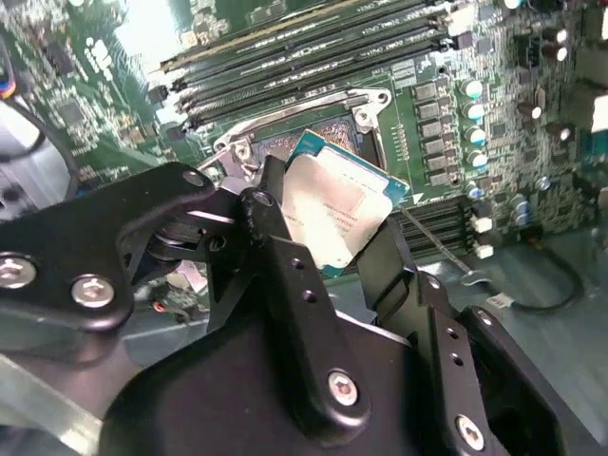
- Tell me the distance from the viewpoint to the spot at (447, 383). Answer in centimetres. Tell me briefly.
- The camera is 7.8 centimeters from the spot at (447, 383).
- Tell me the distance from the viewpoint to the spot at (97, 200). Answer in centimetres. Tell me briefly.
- The camera is 8.2 centimeters from the spot at (97, 200).
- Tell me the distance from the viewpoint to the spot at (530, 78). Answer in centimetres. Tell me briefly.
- The camera is 19.5 centimeters from the spot at (530, 78).
